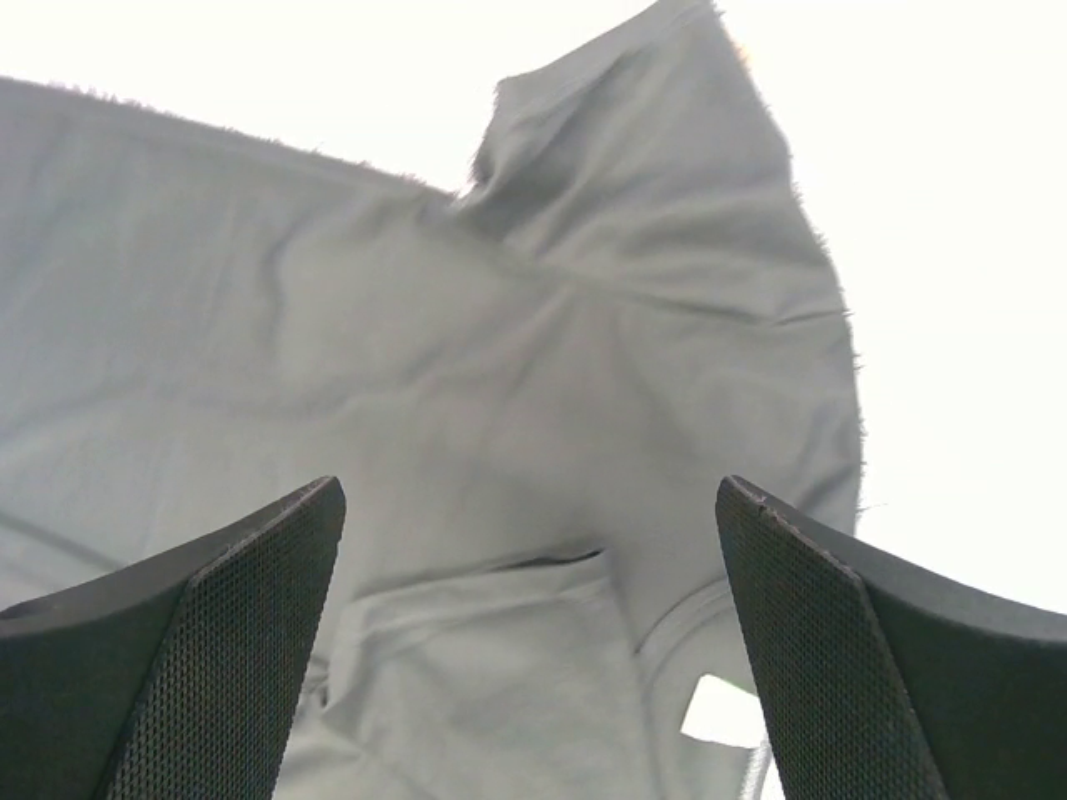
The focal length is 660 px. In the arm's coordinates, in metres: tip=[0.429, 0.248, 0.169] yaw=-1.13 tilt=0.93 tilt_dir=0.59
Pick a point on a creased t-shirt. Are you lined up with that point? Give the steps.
Creased t-shirt: at (530, 367)
Going straight down, the gripper lands at: (594, 463)
Gap right in the picture ≈ -0.029 m
Gap up in the picture ≈ 0.044 m
Picture right, in the arm's axes = (cos(yaw), sin(yaw)) = (cos(-1.13), sin(-1.13)) = (0.427, -0.904)
Picture up, in the arm's axes = (-sin(yaw), cos(yaw)) = (0.904, 0.427)
Move = gap right × picture right + gap up × picture up = -0.029 × (0.427, -0.904) + 0.044 × (0.904, 0.427) = (0.027, 0.045) m
Goal = tip + move = (0.429, 0.248) + (0.027, 0.045) = (0.456, 0.293) m
Distance to move = √(0.027² + 0.045²) = 0.052 m
Lined up (within 0.02 m)? 0.052 ≥ 0.02, so no
